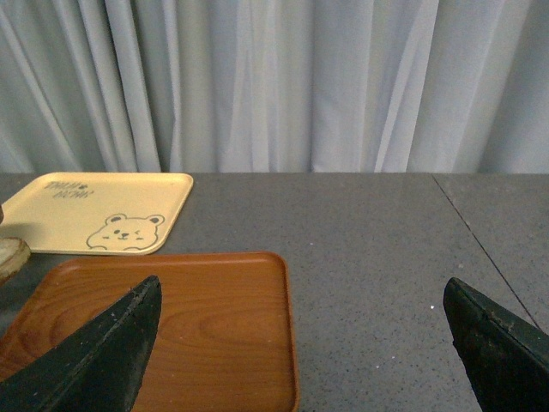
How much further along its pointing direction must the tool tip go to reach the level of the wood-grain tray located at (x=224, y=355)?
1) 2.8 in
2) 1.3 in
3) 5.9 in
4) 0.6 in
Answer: 3
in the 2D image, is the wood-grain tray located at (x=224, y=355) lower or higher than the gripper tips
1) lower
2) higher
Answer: 1
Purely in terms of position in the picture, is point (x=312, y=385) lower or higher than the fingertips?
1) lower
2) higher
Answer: 1
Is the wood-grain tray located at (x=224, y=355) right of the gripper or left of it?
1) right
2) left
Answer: 2
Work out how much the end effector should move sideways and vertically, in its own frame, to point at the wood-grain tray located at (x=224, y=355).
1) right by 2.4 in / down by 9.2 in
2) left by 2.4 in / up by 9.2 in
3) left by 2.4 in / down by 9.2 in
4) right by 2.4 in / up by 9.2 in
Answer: 3
